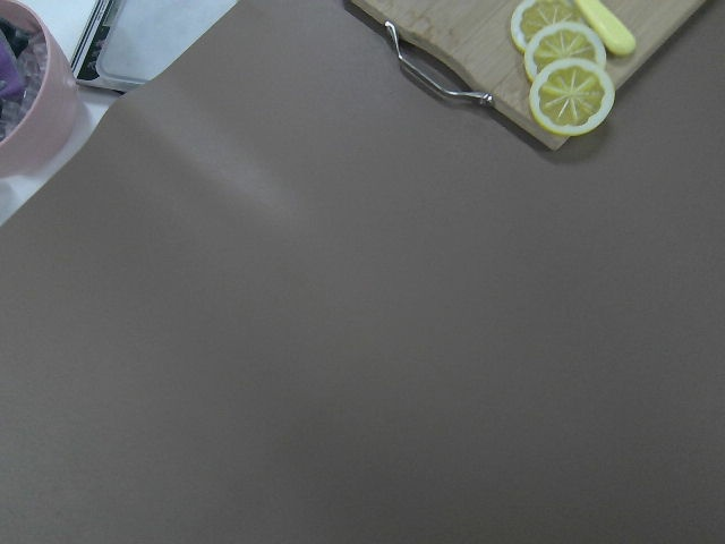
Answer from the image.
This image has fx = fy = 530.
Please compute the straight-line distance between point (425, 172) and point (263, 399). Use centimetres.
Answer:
~21.3 centimetres
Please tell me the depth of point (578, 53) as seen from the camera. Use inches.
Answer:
I'd estimate 15.2 inches.
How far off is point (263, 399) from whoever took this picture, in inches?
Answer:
Maybe 15.5 inches.
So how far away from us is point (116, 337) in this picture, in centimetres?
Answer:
I'd say 42.7 centimetres.
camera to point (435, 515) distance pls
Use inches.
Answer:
Looks like 13.9 inches.
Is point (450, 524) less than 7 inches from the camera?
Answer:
no
